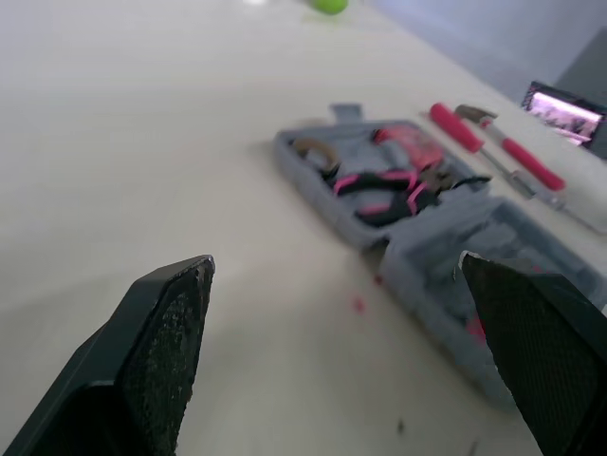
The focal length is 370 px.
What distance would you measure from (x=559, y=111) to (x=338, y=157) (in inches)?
37.69

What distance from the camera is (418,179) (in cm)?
31.1

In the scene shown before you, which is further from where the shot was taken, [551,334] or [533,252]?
[533,252]

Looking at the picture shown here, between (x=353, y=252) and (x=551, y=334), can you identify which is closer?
(x=551, y=334)

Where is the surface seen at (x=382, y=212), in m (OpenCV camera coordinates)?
(0.052, -0.010, 0.253)

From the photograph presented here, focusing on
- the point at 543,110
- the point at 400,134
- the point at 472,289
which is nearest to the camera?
the point at 472,289

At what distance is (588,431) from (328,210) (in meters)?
0.198

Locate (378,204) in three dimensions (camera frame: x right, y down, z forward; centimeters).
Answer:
(5.4, -1.7, 27.2)

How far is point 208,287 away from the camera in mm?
100

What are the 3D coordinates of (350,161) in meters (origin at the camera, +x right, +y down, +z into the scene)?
(0.037, -0.055, 0.309)

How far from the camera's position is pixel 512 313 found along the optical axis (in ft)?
0.263

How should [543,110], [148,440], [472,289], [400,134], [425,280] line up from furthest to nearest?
1. [543,110]
2. [400,134]
3. [425,280]
4. [472,289]
5. [148,440]

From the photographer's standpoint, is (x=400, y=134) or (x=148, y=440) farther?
(x=400, y=134)

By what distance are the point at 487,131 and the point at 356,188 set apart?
37.5 cm

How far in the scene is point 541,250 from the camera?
1.043ft

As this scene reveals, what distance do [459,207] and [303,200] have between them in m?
0.124

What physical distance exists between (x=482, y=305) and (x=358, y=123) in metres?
0.271

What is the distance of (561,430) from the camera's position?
0.214 feet

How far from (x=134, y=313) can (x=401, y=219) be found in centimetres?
21.6

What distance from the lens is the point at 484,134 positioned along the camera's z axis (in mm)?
531

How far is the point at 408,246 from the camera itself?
0.233 m

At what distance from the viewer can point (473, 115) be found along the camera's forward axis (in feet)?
1.791

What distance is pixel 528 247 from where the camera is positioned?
0.311 metres
